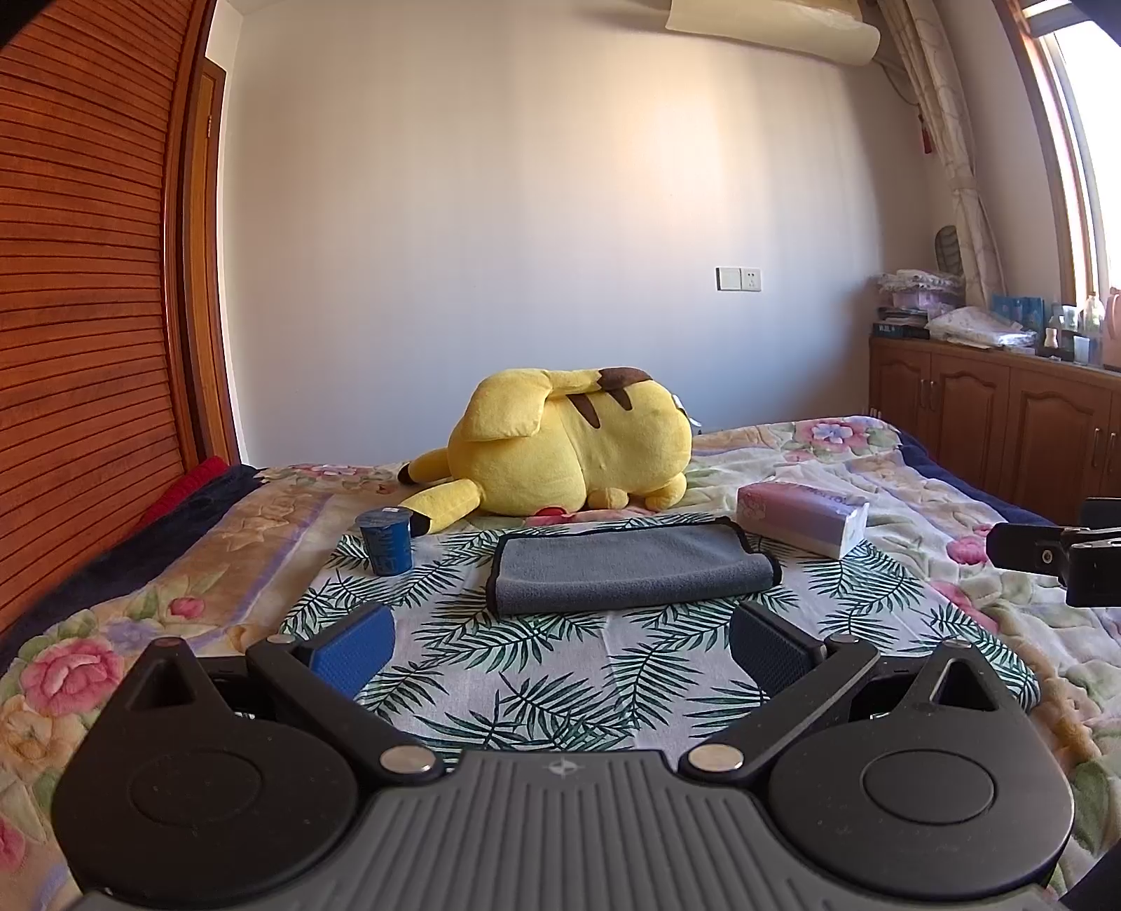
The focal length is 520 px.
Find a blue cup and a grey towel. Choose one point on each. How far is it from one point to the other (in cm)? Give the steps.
Blue cup: pixel (385, 540), depth ~ 54.9 cm
Grey towel: pixel (632, 568), depth ~ 54.0 cm
Gap in the image plane ~ 26.9 cm
Depth gap = 54.9 - 54.0 = 0.9 cm
Distance = sqrt(gap in the image plane**2 + depth gap**2) = sqrt(26.9**2 + 0.9**2) = 26.9 cm
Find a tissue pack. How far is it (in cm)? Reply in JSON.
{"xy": [803, 518], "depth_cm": 56.0}
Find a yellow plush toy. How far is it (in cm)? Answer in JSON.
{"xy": [566, 450], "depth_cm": 76.7}
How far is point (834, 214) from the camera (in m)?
1.605
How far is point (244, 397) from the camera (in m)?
1.683
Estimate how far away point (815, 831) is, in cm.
4.4
